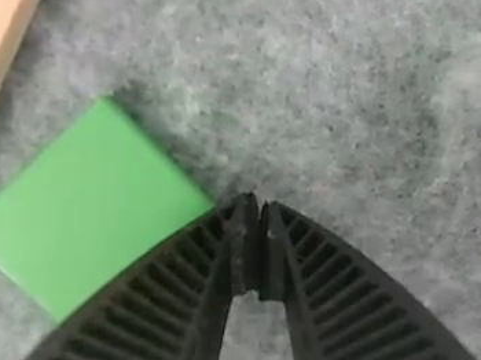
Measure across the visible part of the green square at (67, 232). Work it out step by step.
True size ≈ 3.4 cm
Edges: (14, 281), (159, 149)
Apparent size = √((159 - 14)² + (281 - 149)²) = 196 px
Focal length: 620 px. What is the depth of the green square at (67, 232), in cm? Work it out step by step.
Distance = focal length × true size / apparent size = 620 × 3.4 / 196 = 10.8 cm
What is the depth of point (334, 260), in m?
0.104
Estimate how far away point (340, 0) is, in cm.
12.7
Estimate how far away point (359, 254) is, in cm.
10.6
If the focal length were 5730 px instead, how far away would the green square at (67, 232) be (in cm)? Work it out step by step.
Distance = focal length × true size / apparent size = 5730 × 3.4 / 196 = 99.4 cm
